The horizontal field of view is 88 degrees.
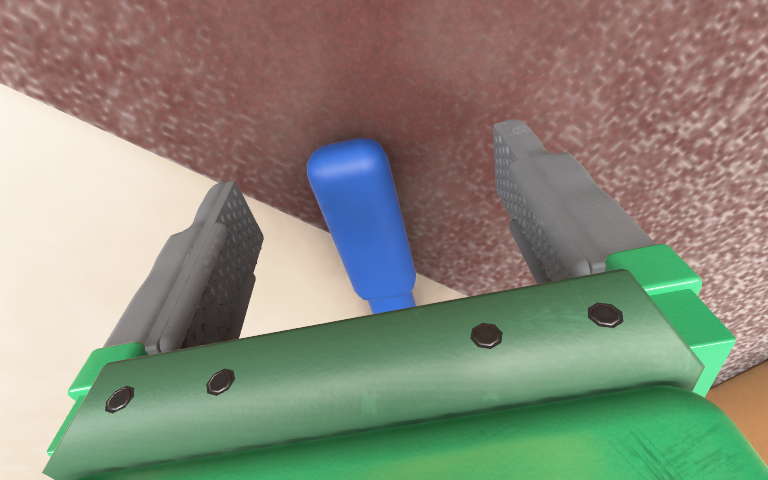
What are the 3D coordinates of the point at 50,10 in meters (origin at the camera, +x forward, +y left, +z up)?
(0.152, 0.127, 0.088)

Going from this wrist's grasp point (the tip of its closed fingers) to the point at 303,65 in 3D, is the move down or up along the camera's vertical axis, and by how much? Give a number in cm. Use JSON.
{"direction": "up", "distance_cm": 5.3}

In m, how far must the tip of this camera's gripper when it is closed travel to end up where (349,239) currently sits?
0.05

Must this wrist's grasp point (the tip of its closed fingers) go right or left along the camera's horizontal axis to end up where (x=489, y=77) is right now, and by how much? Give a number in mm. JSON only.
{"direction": "right", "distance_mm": 52}

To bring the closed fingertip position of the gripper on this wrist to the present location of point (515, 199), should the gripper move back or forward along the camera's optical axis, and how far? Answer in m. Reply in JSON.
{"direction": "back", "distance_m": 0.025}

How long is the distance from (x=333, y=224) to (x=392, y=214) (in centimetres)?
2.9

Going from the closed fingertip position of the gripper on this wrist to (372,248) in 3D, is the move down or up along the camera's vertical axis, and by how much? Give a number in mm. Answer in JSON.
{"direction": "down", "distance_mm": 25}

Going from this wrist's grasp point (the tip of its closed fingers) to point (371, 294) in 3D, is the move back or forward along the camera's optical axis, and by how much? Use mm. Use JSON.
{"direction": "forward", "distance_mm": 72}

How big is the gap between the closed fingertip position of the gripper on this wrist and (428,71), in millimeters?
61

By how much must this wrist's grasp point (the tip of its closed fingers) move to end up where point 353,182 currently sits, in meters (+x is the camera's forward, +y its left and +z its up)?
(0.022, 0.008, 0.004)

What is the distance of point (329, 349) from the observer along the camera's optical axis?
0.214 ft

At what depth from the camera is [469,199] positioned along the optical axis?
0.21 metres

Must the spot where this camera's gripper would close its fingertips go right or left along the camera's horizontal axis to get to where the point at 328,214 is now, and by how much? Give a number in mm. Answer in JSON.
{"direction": "left", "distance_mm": 20}

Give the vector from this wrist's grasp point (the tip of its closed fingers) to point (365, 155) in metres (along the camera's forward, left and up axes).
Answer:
(0.018, 0.002, 0.015)

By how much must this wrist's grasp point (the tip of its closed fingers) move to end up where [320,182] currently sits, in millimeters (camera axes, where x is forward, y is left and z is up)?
(23, 22, 4)

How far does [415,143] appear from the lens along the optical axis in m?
0.19

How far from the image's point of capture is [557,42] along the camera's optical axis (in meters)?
0.17

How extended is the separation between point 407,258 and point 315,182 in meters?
0.07

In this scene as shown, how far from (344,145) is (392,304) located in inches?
4.03

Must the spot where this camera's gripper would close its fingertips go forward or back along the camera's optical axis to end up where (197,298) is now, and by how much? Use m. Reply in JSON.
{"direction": "back", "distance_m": 0.049}
